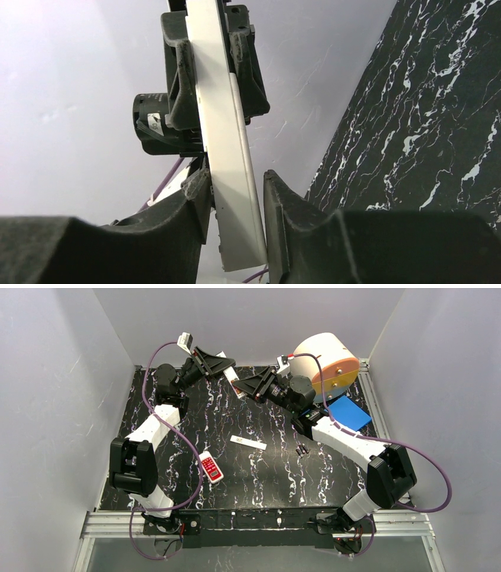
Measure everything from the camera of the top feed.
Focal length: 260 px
(1) Estimate the left/right move needed to align the gripper with the remote control at (x=227, y=148).
Solution: Left 0.004 m.
(2) depth from camera for the remote control at (x=227, y=148)
Solution: About 0.129 m.
